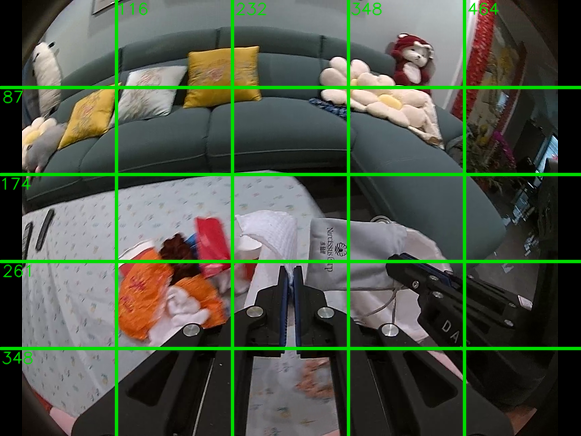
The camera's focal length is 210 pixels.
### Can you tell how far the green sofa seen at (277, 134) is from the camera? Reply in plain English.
The depth of the green sofa seen at (277, 134) is 82.0 centimeters.

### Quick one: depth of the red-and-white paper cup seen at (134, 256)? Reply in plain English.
The distance from the camera to the red-and-white paper cup seen at (134, 256) is 27.2 centimeters.

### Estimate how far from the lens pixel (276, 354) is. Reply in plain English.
Pixel (276, 354) appears at a camera distance of 7.0 centimeters.

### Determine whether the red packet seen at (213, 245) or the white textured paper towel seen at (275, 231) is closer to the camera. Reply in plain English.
Between the red packet seen at (213, 245) and the white textured paper towel seen at (275, 231), the one closer to the camera is the white textured paper towel.

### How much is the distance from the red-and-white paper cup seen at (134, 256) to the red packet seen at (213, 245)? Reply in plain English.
Between the red-and-white paper cup seen at (134, 256) and the red packet seen at (213, 245), the distance is 15.7 centimeters.

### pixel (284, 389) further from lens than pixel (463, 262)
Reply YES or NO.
NO

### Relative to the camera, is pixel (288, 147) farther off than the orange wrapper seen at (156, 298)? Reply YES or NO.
YES

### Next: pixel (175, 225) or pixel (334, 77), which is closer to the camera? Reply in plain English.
For pixel (175, 225) versus pixel (334, 77), closer to the camera is pixel (175, 225).

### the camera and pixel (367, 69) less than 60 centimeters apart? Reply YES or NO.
NO

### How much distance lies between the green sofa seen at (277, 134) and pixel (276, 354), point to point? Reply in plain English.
The actual distance between the green sofa seen at (277, 134) and pixel (276, 354) is close to 85.4 centimeters.

